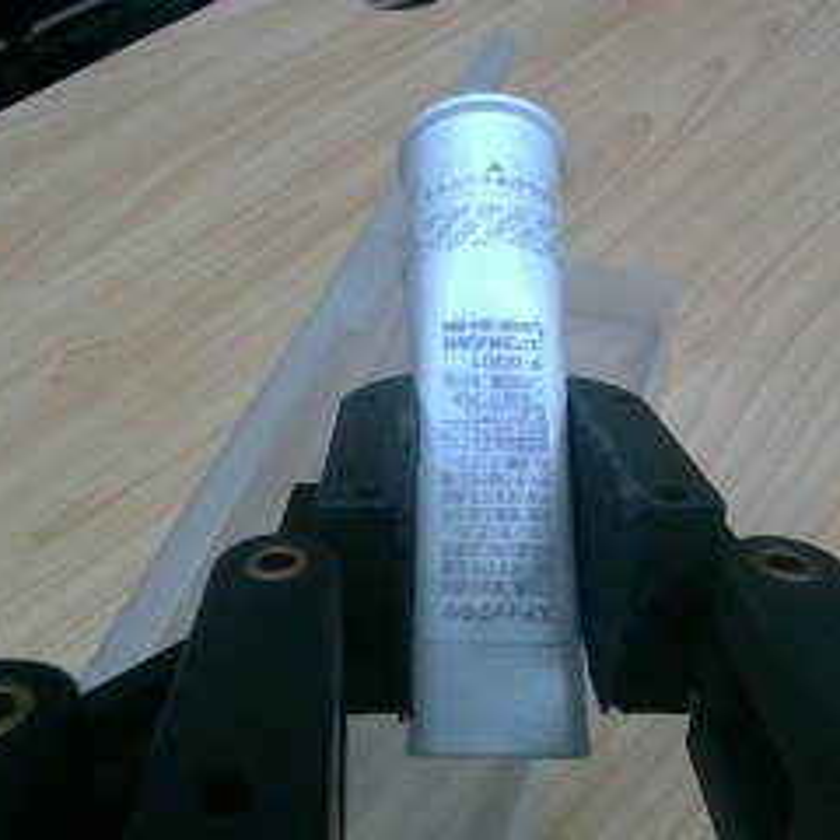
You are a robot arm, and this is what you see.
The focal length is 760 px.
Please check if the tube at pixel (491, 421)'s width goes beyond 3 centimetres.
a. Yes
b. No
b.
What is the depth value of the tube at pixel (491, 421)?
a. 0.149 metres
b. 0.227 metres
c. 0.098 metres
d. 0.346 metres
c.
